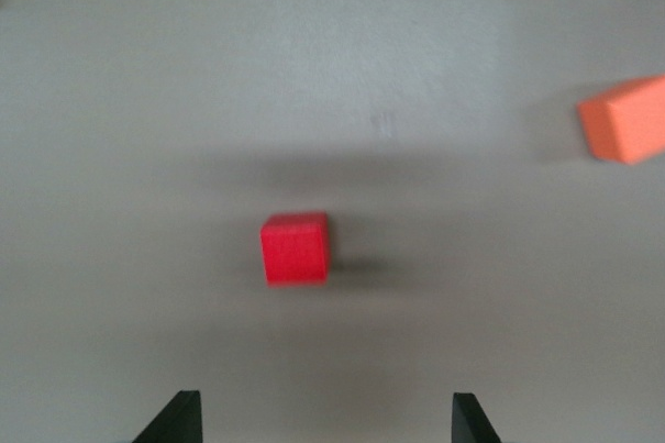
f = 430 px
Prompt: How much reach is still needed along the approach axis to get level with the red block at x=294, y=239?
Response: 17.1 cm

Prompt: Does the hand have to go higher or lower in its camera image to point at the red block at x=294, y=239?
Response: up

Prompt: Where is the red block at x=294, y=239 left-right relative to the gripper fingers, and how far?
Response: left by 3.7 cm

